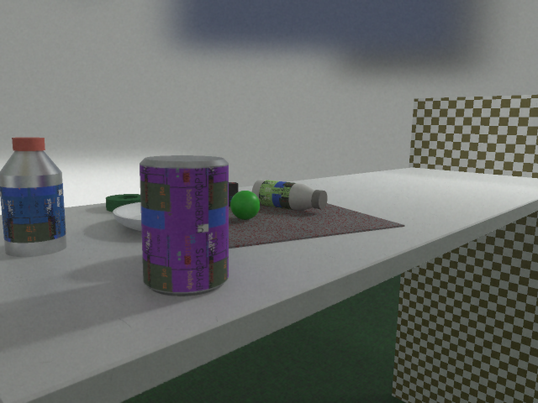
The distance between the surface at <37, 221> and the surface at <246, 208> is 26.4 cm.
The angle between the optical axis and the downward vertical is 80 degrees.
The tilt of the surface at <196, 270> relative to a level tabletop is 90 degrees.
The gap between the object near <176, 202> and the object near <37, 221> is 13.7 cm.
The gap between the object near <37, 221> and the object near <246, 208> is 22.0 cm.
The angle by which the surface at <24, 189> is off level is 89 degrees.
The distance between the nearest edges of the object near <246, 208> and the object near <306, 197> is 6.7 cm.
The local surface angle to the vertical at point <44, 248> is 0 degrees.
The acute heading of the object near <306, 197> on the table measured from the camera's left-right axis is 34 degrees.
